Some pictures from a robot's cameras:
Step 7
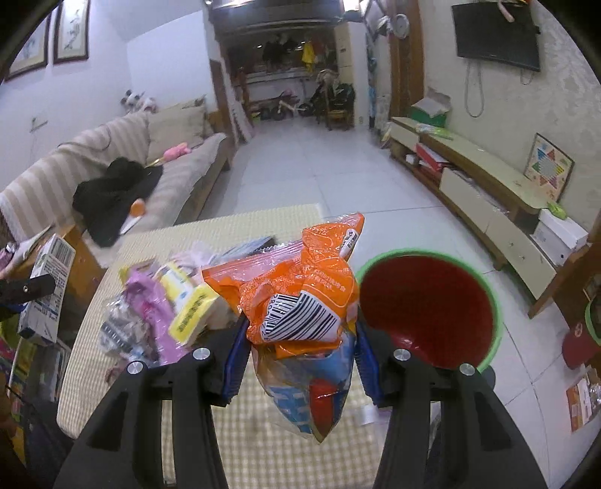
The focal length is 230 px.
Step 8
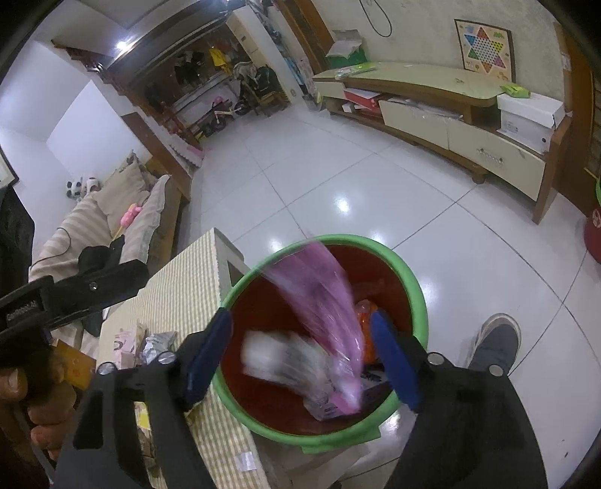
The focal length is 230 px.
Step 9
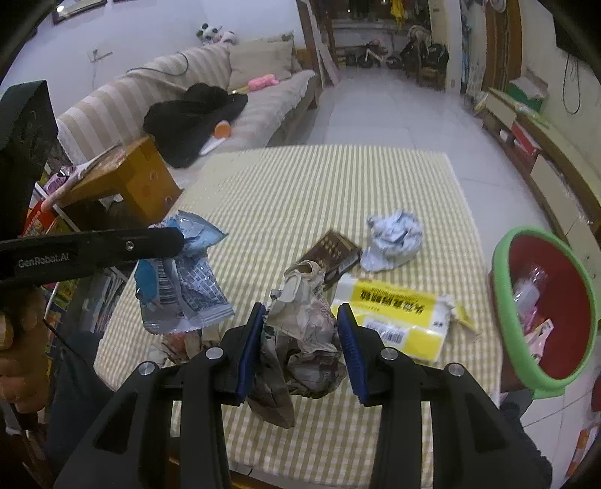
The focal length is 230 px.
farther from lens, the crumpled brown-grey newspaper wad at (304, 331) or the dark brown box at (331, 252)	the dark brown box
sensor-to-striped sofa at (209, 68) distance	3.5ft
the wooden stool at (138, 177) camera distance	1.1ft
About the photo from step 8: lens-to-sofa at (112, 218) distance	4.4ft
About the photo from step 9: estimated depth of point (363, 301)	0.7ft
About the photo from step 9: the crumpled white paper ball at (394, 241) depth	0.8ft
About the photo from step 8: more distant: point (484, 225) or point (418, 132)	point (418, 132)
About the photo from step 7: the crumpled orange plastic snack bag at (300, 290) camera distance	0.3ft
